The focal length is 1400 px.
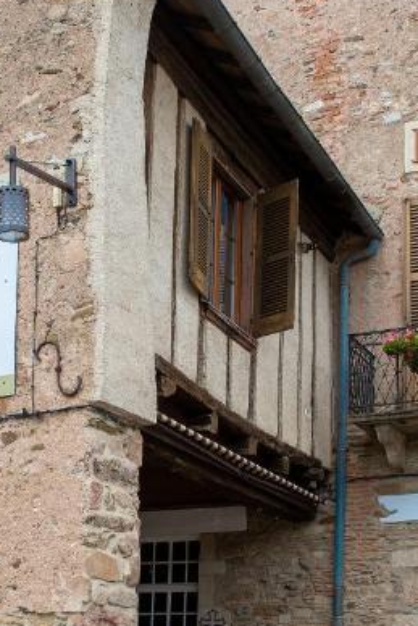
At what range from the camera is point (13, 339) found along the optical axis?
8135 millimetres

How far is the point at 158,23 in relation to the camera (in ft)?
29.7

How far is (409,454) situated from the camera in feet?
37.6

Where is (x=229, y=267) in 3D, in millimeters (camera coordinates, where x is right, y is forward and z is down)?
(150, 10055, -332)

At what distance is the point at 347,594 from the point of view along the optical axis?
1140 cm

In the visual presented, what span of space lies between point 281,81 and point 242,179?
2860 millimetres

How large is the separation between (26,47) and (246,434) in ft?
10.6

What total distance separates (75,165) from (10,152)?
1.29 ft

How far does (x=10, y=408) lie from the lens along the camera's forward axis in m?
8.05

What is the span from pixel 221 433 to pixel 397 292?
2.63 meters

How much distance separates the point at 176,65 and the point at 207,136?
0.61 m

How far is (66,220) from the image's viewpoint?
8108 millimetres

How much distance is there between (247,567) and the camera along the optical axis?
11814 mm

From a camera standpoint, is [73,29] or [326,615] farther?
[326,615]

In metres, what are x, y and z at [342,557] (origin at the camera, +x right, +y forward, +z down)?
(1.08, 11.45, 1.98)

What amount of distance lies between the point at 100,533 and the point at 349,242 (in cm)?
510

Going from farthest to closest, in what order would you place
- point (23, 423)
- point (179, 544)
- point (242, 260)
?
point (179, 544) > point (242, 260) > point (23, 423)

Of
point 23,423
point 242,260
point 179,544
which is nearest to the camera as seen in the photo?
point 23,423

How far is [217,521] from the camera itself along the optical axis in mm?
11846

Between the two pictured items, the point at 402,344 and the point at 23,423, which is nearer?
the point at 23,423

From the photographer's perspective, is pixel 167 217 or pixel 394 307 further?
pixel 394 307

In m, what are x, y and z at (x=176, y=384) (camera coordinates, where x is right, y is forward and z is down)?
(-0.20, 8.80, 0.45)

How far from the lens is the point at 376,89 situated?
488 inches
